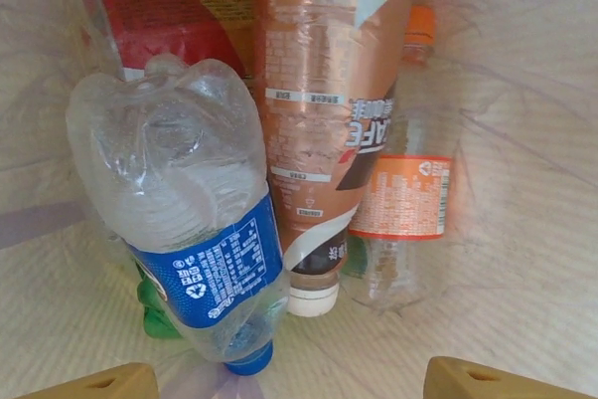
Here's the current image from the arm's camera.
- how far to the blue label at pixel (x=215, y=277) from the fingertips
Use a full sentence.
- Distance from the claw tips to the blue label at pixel (x=215, y=277) is estimated at 2.1 in.
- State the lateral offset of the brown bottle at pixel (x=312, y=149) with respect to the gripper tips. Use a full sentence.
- The left/right displacement of the brown bottle at pixel (x=312, y=149) relative to the tool tip is 0.4 in right.
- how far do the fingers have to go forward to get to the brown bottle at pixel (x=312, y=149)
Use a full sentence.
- The approach depth from the fingertips to the brown bottle at pixel (x=312, y=149) is about 3.1 in.
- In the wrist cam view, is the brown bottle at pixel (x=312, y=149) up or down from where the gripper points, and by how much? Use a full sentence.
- Aligning the fingers with the brown bottle at pixel (x=312, y=149), as seen in the wrist camera, takes a vertical move of 1.4 in up.
